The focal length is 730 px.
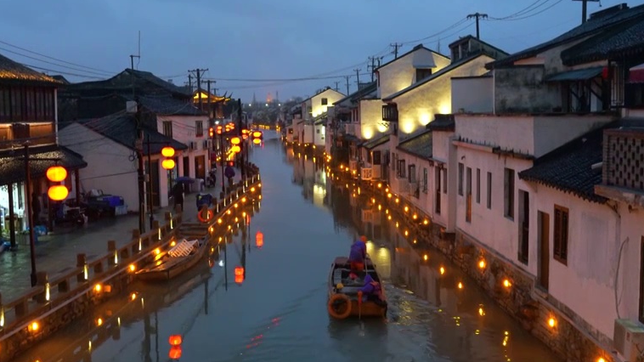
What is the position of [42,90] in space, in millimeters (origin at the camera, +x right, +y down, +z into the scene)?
(-11780, -3819, 30161)

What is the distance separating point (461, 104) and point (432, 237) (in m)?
5.99

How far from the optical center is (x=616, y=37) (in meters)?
18.5

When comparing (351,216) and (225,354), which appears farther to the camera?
(351,216)

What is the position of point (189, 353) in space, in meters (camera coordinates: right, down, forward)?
(-3.21, 4.18, 17.29)

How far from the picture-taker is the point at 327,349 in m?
17.4

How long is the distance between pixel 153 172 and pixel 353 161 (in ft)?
85.6

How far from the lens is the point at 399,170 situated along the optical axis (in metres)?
42.3

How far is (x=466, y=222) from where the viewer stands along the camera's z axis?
26.0 meters

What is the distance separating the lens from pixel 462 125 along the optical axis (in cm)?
2531

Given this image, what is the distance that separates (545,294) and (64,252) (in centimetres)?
1555

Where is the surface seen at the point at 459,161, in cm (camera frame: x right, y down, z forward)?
(501, -69, 2693)

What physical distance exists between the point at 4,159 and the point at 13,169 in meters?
0.84

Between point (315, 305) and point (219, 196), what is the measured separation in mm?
22449

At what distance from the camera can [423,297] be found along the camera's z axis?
22.6m

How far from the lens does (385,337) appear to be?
18.3 metres

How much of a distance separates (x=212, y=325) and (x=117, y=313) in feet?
10.8

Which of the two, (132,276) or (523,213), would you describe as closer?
(523,213)

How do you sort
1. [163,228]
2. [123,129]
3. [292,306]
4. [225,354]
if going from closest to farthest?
1. [225,354]
2. [292,306]
3. [163,228]
4. [123,129]

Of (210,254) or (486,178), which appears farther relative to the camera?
(210,254)

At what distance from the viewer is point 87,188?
111 ft

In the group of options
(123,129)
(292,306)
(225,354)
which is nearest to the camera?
(225,354)

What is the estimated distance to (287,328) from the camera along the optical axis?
19.1 metres
